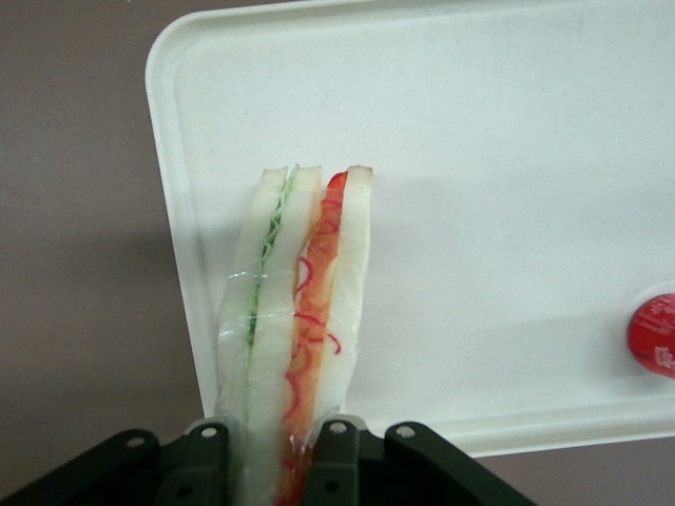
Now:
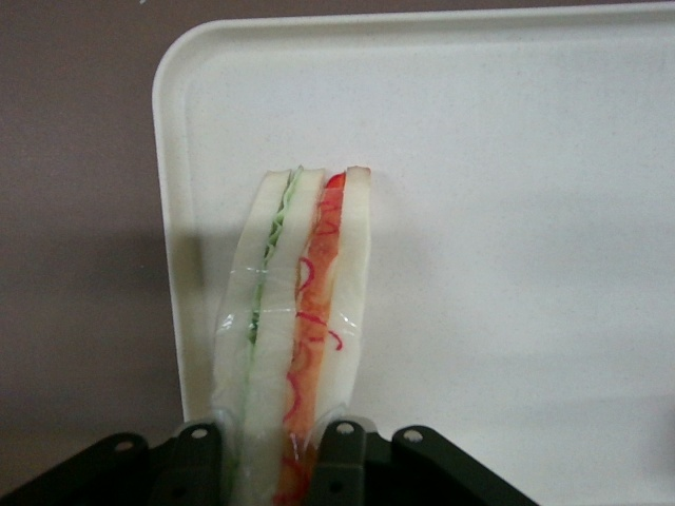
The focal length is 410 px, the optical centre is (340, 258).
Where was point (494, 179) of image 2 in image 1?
[445, 137]
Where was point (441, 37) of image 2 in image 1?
[391, 14]
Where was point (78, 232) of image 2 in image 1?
[90, 206]
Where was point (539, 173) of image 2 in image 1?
[484, 129]
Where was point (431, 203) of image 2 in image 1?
[393, 161]
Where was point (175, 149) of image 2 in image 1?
[168, 127]
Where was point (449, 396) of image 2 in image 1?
[420, 328]
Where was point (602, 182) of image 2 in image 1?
[539, 133]
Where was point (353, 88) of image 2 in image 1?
[318, 64]
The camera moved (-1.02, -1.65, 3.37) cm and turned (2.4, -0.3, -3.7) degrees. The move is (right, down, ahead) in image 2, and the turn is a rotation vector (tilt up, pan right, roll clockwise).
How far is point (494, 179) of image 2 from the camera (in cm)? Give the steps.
In image 1: (445, 137)
Lens distortion: small
With the camera's turn undone = (445, 137) rotated by (-2.4, 0.3, 3.7) degrees = (453, 162)
Shift in x = 453 − 494 = -41 px
Pixels from centre = 453 − 340 = 113 px
Depth = (focal length × move right − pixels from centre × move ahead) / shift = (410 × (-1.02) − 113 × 3.37) / (-41) = (-418.2 − 380.81) / (-41) = -799.01 / (-41) = 19.5 cm
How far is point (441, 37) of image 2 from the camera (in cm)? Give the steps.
In image 1: (391, 14)
Lens distortion: small
With the camera's turn undone = (391, 14) rotated by (-2.4, 0.3, 3.7) degrees = (407, 40)
Shift in x = 407 − 441 = -34 px
Pixels from centre = 407 − 340 = 67 px
Depth = (focal length × move right − pixels from centre × move ahead) / shift = (410 × (-1.02) − 67 × 3.37) / (-34) = (-418.2 − 225.79) / (-34) = -643.99 / (-34) = 18.9 cm
